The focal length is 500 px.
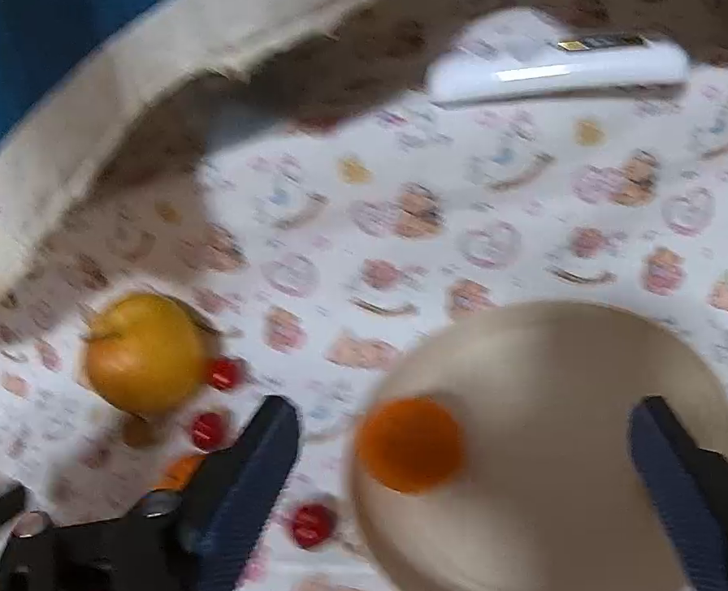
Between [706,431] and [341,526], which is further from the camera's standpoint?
[341,526]

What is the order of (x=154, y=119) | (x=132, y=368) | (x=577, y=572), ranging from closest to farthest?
(x=577, y=572) → (x=132, y=368) → (x=154, y=119)

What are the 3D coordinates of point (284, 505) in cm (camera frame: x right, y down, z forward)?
(-4.9, 11.9, 26.7)

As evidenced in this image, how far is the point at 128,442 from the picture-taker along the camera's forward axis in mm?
335

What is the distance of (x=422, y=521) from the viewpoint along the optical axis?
228mm

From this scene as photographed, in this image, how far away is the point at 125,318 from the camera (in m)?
0.323

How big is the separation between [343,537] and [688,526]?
204mm

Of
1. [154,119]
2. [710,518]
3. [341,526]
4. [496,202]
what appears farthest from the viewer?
[154,119]

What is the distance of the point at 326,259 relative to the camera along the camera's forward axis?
1.058 feet

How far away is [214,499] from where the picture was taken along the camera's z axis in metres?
0.081

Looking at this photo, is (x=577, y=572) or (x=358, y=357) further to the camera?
(x=358, y=357)

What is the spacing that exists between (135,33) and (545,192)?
0.246 meters

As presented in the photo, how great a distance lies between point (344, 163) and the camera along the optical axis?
0.275m

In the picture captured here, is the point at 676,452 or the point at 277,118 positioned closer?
the point at 676,452

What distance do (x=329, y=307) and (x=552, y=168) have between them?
174 mm

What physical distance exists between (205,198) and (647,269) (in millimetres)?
291

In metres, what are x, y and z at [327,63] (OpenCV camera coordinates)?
(-0.033, -0.167, 0.337)

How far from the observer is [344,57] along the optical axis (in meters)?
0.334

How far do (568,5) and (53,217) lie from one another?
0.350 metres

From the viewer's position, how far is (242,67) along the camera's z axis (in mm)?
191

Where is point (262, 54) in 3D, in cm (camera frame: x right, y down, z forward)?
(-4.6, -9.7, 18.6)

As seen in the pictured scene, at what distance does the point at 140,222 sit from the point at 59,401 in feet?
0.709

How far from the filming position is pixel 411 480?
223 millimetres
